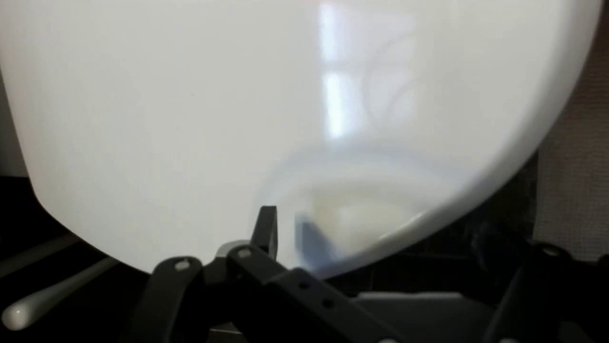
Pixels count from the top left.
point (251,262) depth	11.0 cm
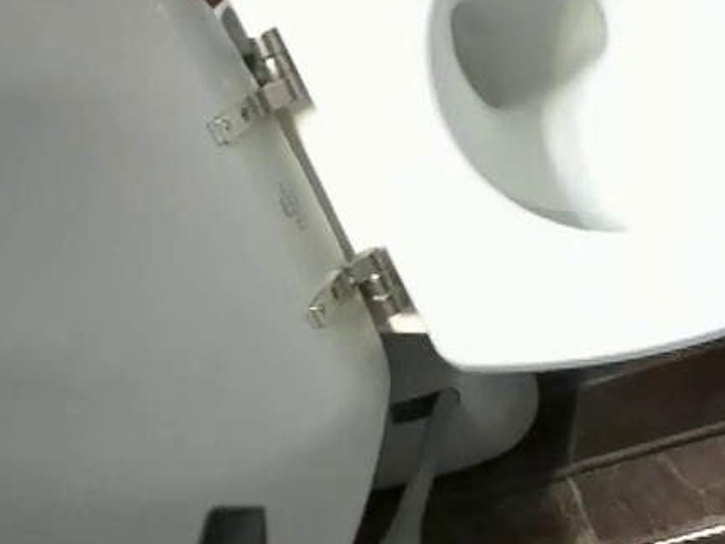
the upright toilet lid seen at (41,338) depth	50.8 cm
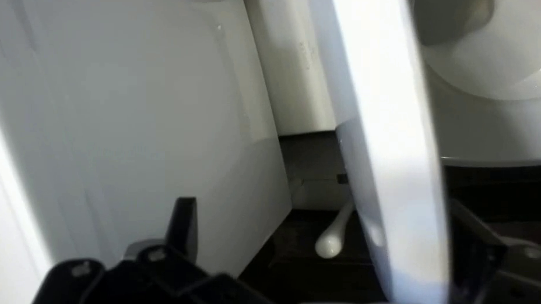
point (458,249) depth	14.5 cm
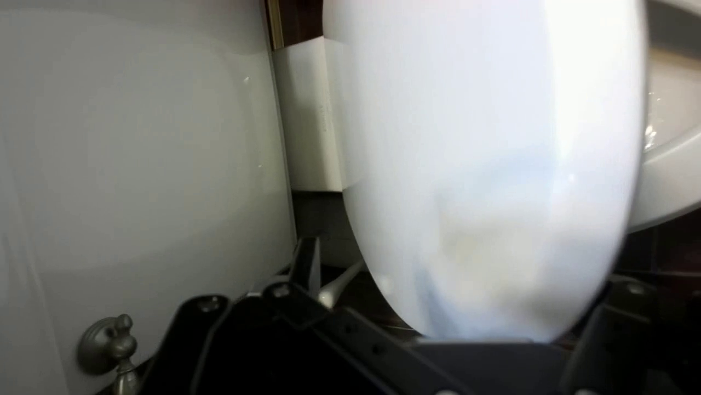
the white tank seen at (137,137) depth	36.2 cm
